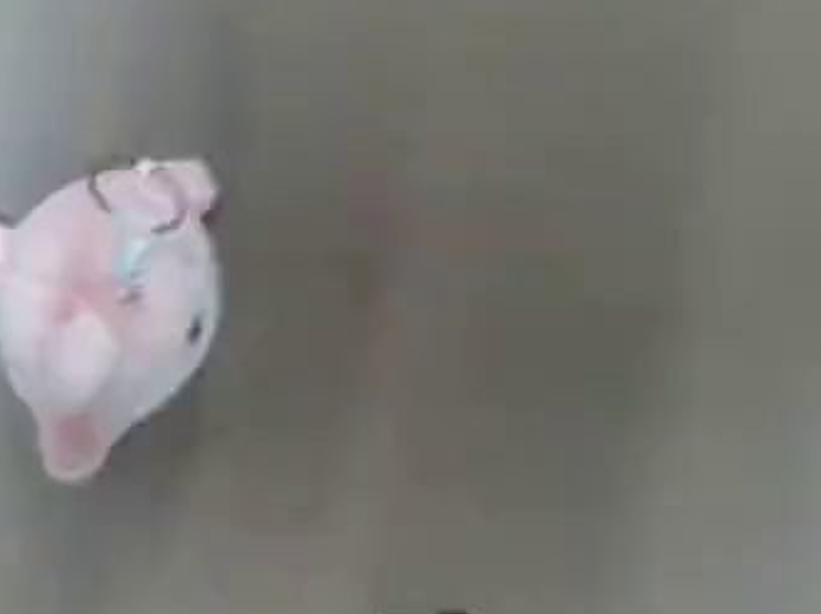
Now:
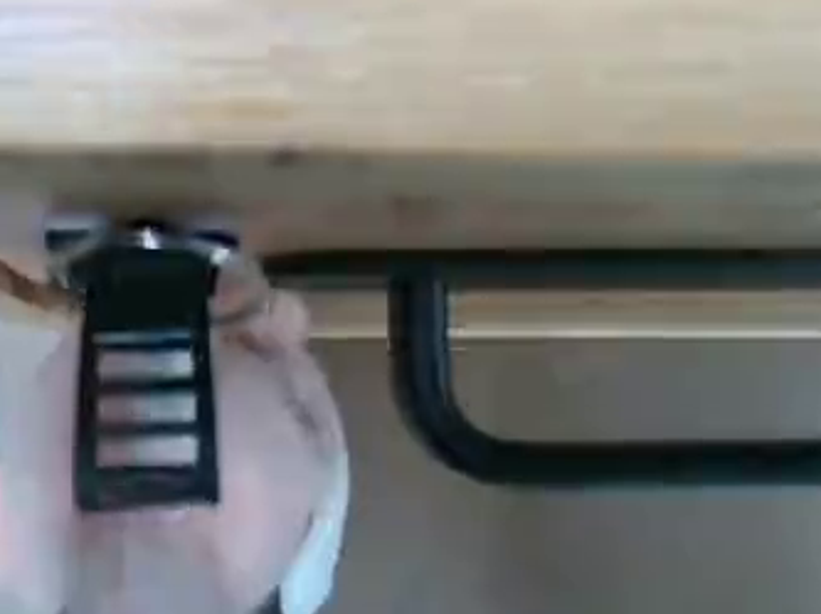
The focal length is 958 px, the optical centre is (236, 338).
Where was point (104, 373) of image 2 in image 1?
moved
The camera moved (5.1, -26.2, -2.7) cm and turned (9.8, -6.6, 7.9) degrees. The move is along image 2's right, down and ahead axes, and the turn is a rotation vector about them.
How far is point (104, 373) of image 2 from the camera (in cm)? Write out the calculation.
In image 1: it moved, so can't triangulate
Estimated depth ≈ 10.7 cm
